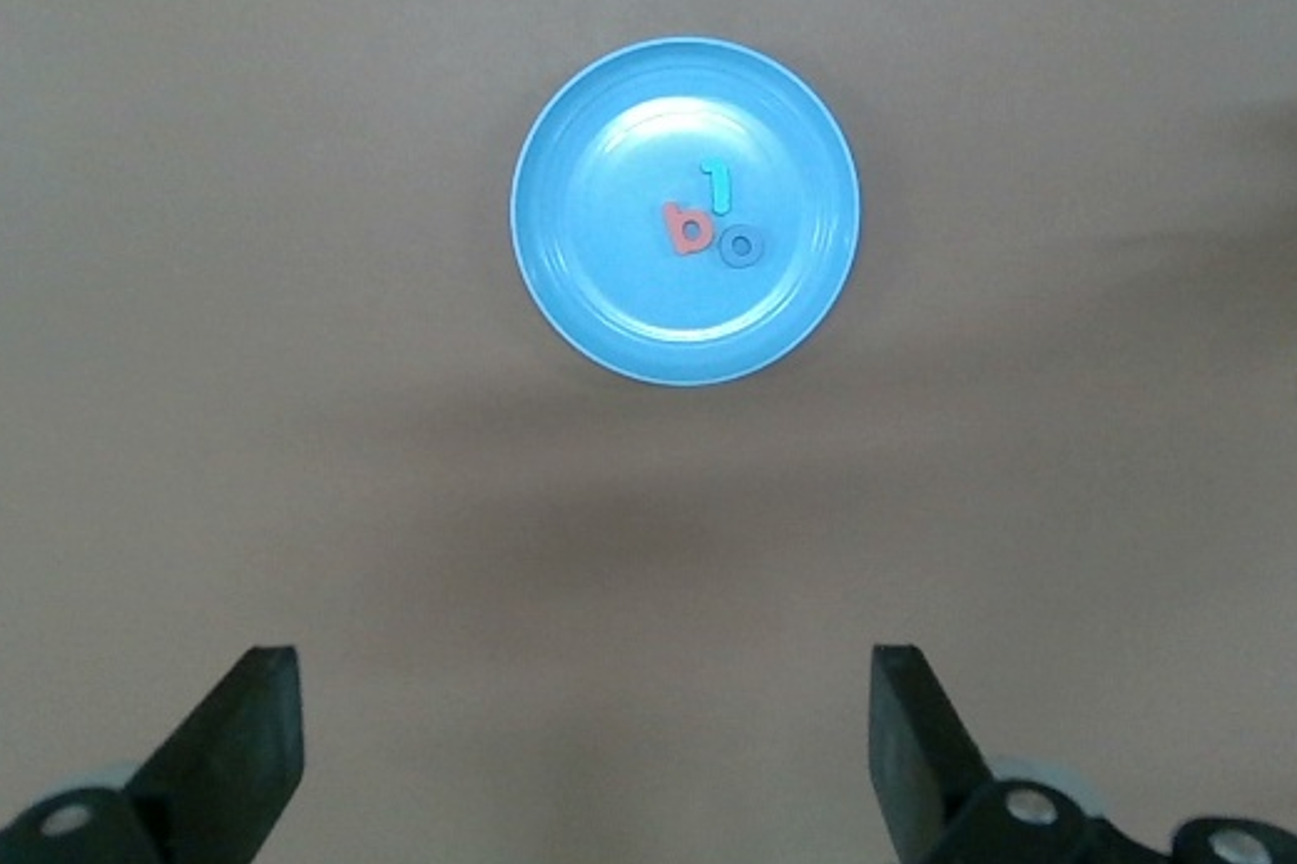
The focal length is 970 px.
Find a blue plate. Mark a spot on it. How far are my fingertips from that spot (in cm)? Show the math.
Where the fingertips would meet: pixel (589, 667), depth ~ 16.4 cm
Blue plate: pixel (683, 197), depth ~ 56.3 cm
Ahead = object depth - fingertip depth = 56.3 - 16.4 = 39.9 cm
Right of the fingertips ~ 3.0 cm
Down from the fingertips ~ -12.3 cm
Distance = sqrt(ahead**2 + right**2 + down**2) = sqrt(39.9**2 + 3.0**2 + (-12.3)**2) = 41.9 cm
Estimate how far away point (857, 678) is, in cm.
61.4
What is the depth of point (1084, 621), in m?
0.607
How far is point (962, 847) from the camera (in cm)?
9.8
